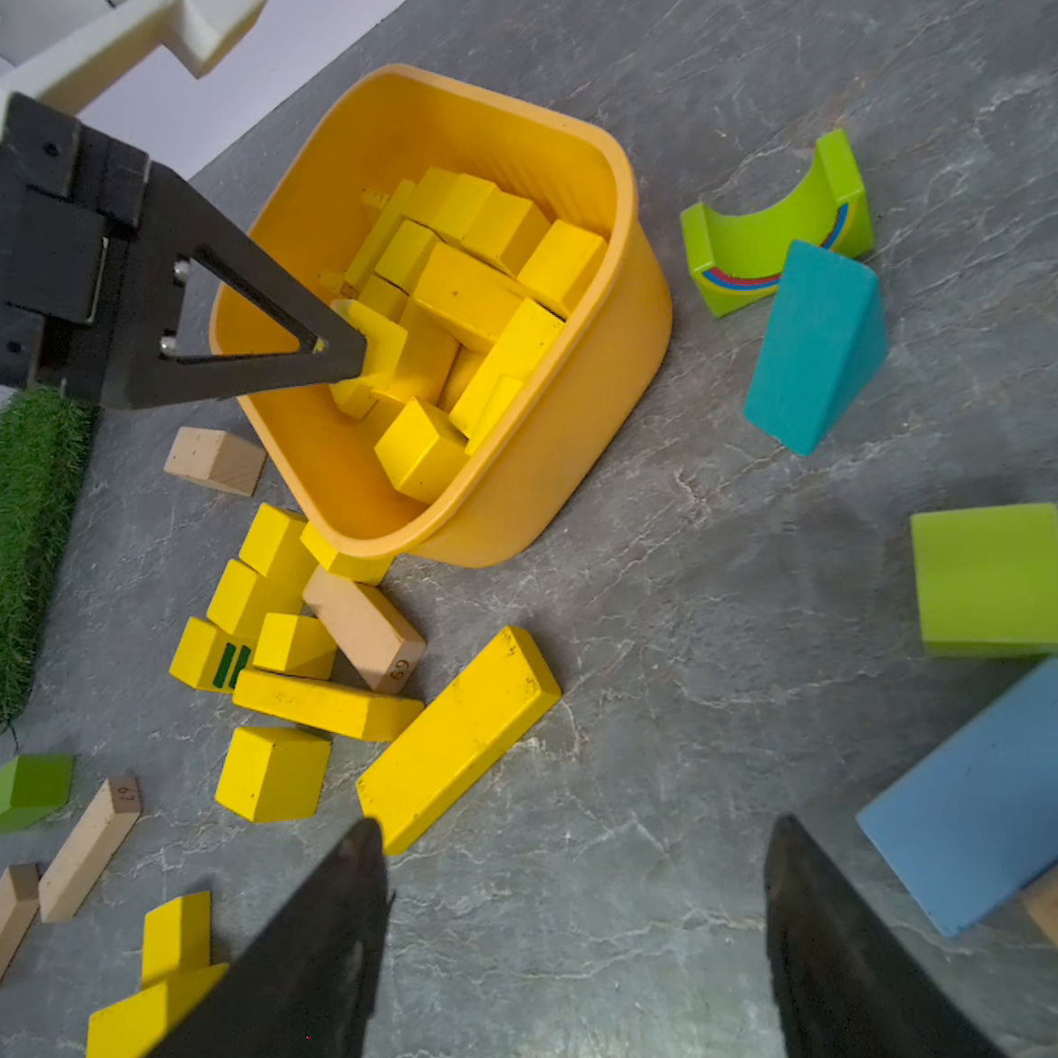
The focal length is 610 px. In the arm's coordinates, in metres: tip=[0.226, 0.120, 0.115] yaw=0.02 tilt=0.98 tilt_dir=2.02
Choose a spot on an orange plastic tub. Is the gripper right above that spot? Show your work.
Orange plastic tub: pixel (410, 122)
Going straight down, the gripper lands at: (760, 824)
Error right in the image: about -0.123 m
Error up in the image: about 0.290 m
Image right, in the arm's axes = (cos(yaw), sin(yaw)) = (cos(0.02), sin(0.02)) = (1.000, 0.020)
Image up, in the arm's axes = (-sin(yaw), cos(yaw)) = (-0.020, 1.000)
Move = error right * image right + error up * image up = -0.123 * (1.000, 0.020) + 0.290 * (-0.020, 1.000) = (-0.129, 0.288) m
New position = tip + move = (0.226, 0.120) + (-0.129, 0.288) = (0.097, 0.408) m
Length of the move = sqrt((-0.129)^2 + 0.288^2) = 0.316 m
Lined up (within 0.02 m)? 0.316 >= 0.02, so no
